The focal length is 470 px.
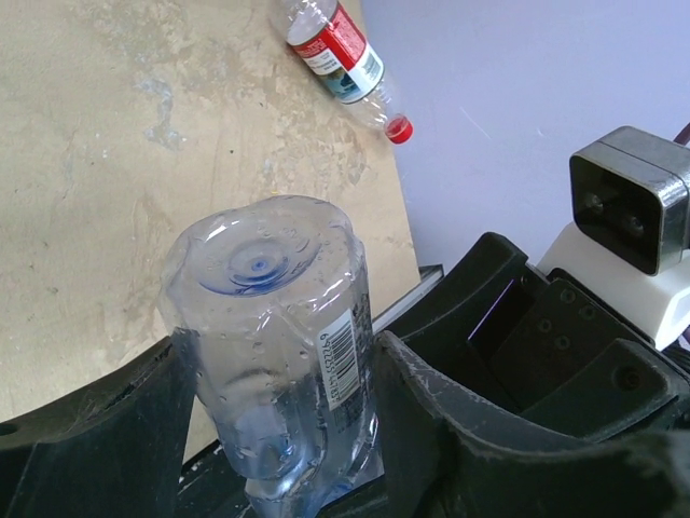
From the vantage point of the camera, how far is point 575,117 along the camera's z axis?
0.548m

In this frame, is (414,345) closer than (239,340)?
No

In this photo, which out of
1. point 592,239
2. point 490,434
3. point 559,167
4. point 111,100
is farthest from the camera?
point 559,167

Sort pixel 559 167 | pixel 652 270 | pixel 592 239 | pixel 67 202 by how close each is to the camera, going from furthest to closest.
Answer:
pixel 559 167 > pixel 67 202 > pixel 592 239 > pixel 652 270

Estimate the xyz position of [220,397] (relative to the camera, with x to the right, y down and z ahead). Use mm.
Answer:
(-33, 37, 121)

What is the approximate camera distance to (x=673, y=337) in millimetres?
180

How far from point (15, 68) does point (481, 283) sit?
0.302 meters

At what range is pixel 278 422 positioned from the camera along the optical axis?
0.125m

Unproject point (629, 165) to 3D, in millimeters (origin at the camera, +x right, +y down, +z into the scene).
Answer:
(97, -32, 166)

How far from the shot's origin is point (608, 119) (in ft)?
1.747

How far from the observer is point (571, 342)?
181 millimetres

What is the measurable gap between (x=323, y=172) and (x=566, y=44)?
0.984 ft

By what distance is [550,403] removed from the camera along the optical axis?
16.0cm

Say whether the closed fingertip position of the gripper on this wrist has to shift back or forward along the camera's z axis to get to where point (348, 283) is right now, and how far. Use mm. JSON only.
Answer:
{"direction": "back", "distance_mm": 32}

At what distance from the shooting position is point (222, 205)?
1.305 feet

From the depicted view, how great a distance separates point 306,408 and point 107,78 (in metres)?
0.305

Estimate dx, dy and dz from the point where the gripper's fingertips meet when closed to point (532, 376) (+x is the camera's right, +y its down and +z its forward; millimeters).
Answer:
(94, 21, 44)

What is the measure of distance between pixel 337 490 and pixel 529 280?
4.66 inches

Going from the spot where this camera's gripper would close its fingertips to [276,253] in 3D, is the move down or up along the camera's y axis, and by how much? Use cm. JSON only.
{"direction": "up", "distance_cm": 2.7}

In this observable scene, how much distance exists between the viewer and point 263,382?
0.117 metres

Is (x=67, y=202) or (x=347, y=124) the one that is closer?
(x=67, y=202)

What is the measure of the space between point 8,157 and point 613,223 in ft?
1.054

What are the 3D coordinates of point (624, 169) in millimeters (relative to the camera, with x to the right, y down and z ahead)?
(95, -30, 165)

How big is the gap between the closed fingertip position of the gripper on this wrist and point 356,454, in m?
0.043

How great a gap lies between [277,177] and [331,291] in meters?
0.361

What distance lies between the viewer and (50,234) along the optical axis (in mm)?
283

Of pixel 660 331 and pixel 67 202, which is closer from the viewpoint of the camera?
pixel 660 331
